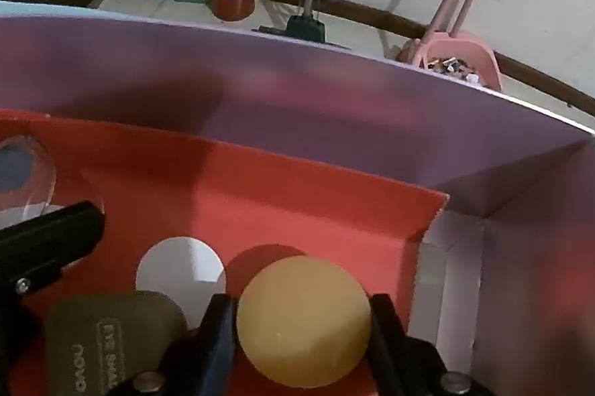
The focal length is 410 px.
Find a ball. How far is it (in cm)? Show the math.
Location: (303, 321)
Edges: (299, 388), (308, 256)
Apparent span = sqrt((308 - 299)**2 + (388 - 256)**2) = 132 px
Physical span ~ 3.7 cm
Distance from the camera = focal length * physical span / apparent span = 410 * 3.7 / 132 = 11.5 cm
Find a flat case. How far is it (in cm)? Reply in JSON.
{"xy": [104, 347], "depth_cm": 10.7}
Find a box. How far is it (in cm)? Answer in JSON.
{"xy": [533, 166], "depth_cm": 10.4}
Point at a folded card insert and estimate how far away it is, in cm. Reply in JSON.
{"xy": [312, 206], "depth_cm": 13.5}
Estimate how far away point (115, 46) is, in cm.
9.8
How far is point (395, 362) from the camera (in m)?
0.09
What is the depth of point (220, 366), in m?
0.09
